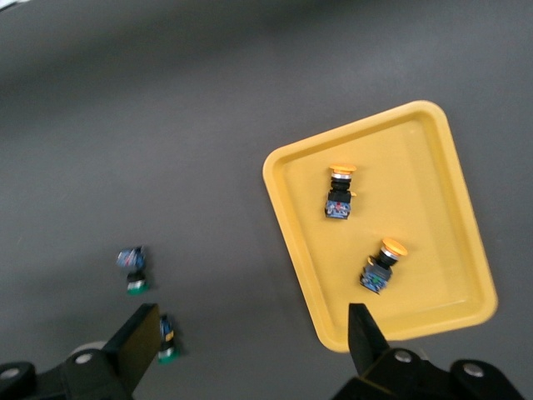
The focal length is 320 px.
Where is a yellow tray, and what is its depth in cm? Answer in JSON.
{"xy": [411, 200], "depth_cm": 47.9}
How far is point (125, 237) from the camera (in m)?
0.576
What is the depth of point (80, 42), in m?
0.533
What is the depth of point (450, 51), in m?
0.441
